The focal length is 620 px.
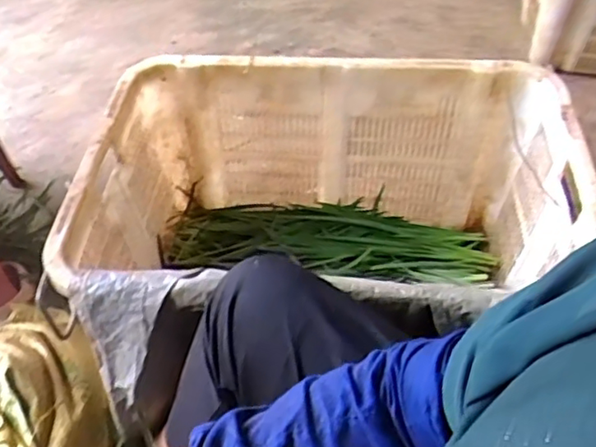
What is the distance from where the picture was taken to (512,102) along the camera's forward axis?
1024mm

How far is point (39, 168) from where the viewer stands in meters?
1.385

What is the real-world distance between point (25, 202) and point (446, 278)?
886 millimetres

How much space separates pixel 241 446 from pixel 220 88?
727 millimetres

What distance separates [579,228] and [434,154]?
0.348 metres

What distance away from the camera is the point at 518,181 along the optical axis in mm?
1051

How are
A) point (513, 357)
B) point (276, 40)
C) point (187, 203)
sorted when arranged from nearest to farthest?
1. point (513, 357)
2. point (187, 203)
3. point (276, 40)

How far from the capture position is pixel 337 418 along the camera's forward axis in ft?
1.469

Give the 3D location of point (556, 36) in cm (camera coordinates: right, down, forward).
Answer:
(62.8, -45.4, 153.8)

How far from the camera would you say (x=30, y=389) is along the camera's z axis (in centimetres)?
76.7

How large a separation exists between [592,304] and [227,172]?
967mm

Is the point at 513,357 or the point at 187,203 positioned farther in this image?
the point at 187,203

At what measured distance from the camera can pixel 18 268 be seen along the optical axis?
3.799 ft

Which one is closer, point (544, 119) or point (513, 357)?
point (513, 357)

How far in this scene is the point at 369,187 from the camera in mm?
1197

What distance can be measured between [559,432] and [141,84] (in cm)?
89.6

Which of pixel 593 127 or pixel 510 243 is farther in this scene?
pixel 593 127

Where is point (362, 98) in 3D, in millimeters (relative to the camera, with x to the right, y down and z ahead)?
(108, -209, 1035)

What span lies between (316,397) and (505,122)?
74.2 centimetres

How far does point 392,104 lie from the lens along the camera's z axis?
104.4cm

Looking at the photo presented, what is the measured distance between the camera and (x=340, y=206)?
1.226 m

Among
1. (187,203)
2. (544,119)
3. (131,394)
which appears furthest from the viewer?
(187,203)

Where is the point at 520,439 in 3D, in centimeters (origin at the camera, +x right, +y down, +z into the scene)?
(10.0, 9.7, 28.3)
